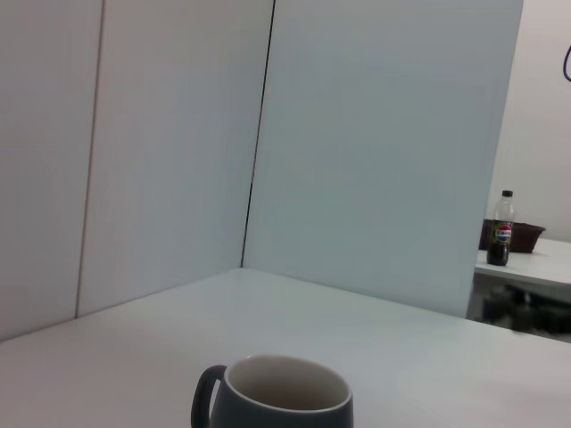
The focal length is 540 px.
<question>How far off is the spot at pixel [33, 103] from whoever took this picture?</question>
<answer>In camera coordinates, the spot at pixel [33, 103] has a depth of 21.2 inches.</answer>
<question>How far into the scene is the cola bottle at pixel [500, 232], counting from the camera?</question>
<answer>The range from the camera to the cola bottle at pixel [500, 232] is 65.6 inches.</answer>
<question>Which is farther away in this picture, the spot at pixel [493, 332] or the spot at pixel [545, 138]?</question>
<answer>Comparing how far the spot at pixel [493, 332] and the spot at pixel [545, 138] are from the camera, the farther is the spot at pixel [545, 138].</answer>
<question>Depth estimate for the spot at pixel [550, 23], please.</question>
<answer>Looking through the camera, the spot at pixel [550, 23] is about 85.6 inches away.</answer>
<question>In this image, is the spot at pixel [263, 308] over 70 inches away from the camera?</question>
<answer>no</answer>
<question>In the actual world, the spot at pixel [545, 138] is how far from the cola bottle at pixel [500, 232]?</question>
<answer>Between the spot at pixel [545, 138] and the cola bottle at pixel [500, 232], the distance is 30.3 inches.</answer>
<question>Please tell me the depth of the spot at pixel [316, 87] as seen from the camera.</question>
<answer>The spot at pixel [316, 87] sits 36.4 inches from the camera.</answer>
